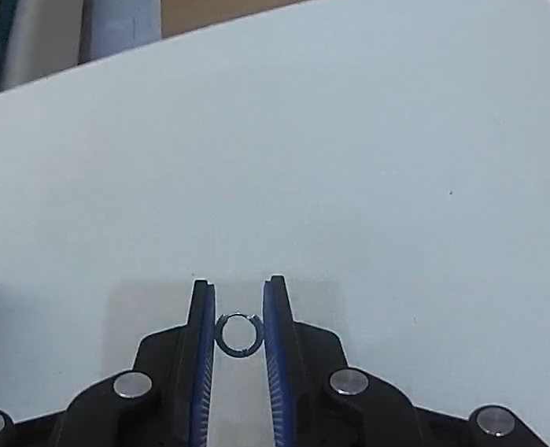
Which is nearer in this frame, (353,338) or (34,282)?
(353,338)

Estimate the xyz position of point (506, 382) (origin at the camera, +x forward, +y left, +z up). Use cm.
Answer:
(15.7, -8.5, -6.0)

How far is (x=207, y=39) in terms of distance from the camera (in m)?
0.24

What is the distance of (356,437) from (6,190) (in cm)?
21.7

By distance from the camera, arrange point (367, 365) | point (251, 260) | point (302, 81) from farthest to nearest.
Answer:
1. point (302, 81)
2. point (251, 260)
3. point (367, 365)

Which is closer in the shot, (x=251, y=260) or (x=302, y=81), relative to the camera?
(x=251, y=260)

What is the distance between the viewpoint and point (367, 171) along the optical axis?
198mm

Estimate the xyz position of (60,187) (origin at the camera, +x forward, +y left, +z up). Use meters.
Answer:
(0.216, 0.103, 0.016)

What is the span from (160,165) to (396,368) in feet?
0.43

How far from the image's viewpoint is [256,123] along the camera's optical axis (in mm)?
215

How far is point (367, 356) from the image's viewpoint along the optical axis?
171 millimetres

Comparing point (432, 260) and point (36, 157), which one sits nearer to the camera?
point (432, 260)

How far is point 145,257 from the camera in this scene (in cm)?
19.8

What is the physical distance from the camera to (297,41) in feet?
0.75

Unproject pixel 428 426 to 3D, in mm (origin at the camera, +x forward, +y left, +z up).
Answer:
(72, -25, -33)

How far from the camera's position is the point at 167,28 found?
0.86m

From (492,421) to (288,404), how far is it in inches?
1.32

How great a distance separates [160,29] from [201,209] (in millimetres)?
783

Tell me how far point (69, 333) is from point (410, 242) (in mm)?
144

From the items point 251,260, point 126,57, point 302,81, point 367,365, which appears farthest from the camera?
point 126,57

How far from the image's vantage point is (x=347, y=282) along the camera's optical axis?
182mm

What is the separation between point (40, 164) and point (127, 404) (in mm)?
188

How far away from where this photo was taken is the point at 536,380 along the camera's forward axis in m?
0.15
